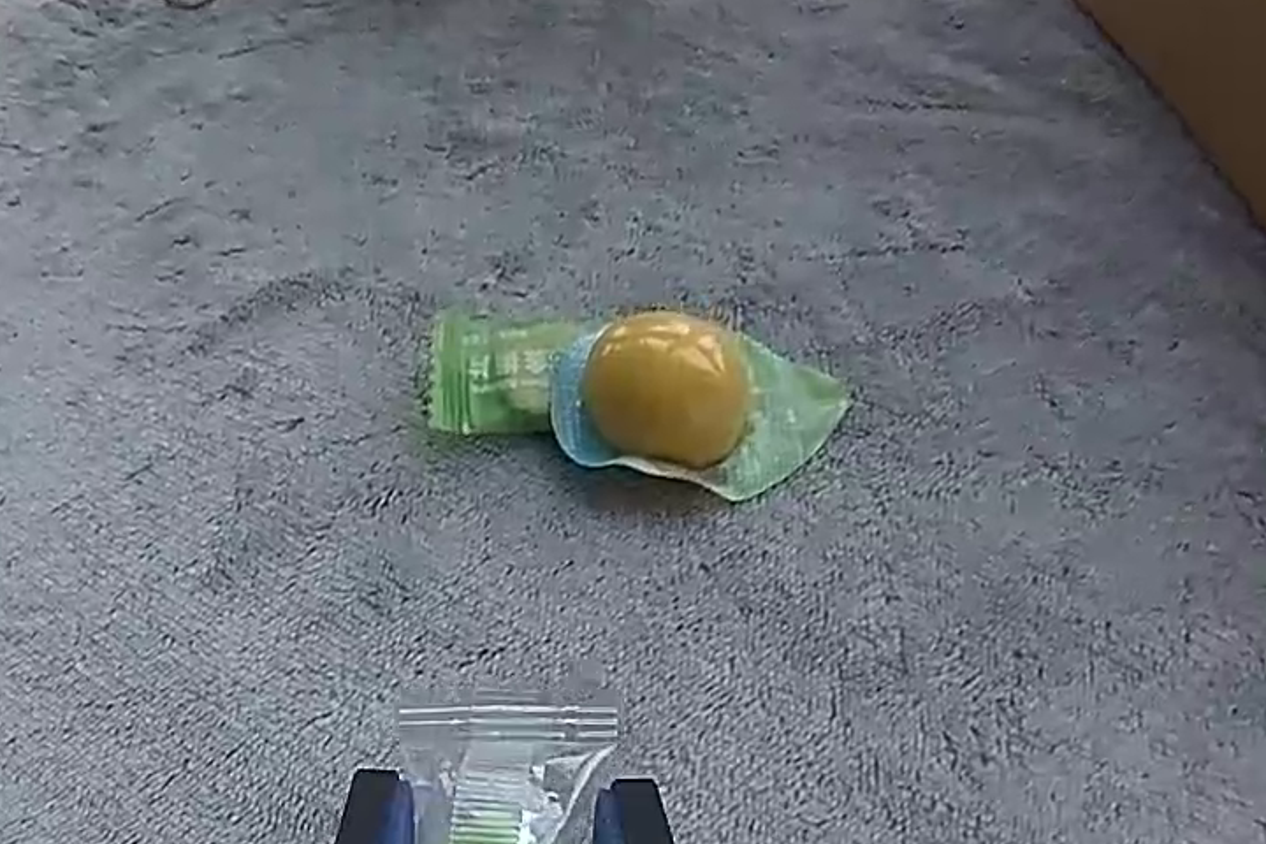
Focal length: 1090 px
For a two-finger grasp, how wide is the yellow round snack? Roughly 1.1 inches
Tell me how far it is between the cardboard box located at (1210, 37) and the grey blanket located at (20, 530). Roughly 11.3 inches
